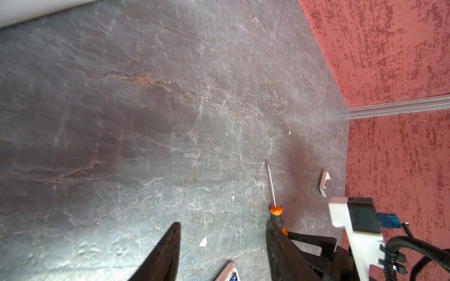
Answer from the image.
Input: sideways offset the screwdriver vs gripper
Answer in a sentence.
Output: The horizontal offset in the image from the tool tip to the screwdriver is 9.0 cm right.
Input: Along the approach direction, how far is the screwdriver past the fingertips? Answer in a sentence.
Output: Depth-wise, along the approach, the screwdriver lies in front of the fingers by 12.4 cm.
